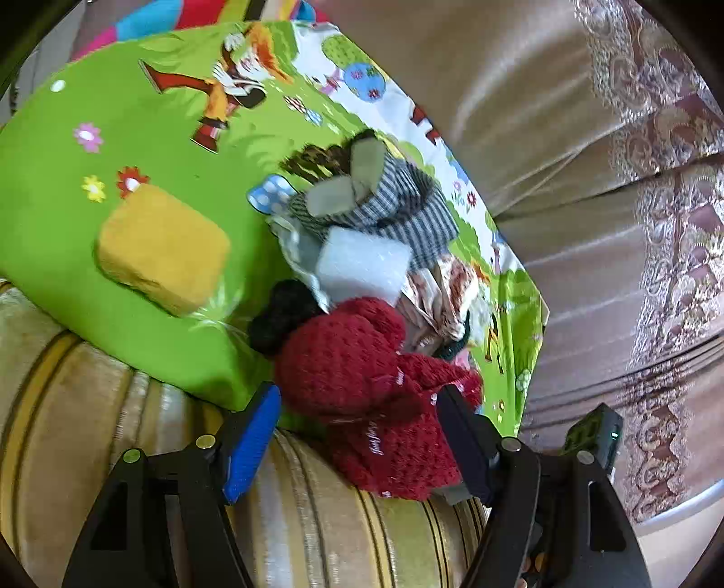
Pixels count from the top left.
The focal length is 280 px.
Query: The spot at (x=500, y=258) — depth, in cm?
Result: Measured from the camera, the spot at (x=500, y=258) is 70.2 cm away.
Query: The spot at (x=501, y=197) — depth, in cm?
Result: Measured from the camera, the spot at (x=501, y=197) is 62.7 cm away.
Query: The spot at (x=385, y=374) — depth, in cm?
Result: Measured from the camera, the spot at (x=385, y=374) is 12.3 cm away.
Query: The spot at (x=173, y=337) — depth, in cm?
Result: Measured from the camera, the spot at (x=173, y=337) is 12.5 cm away.
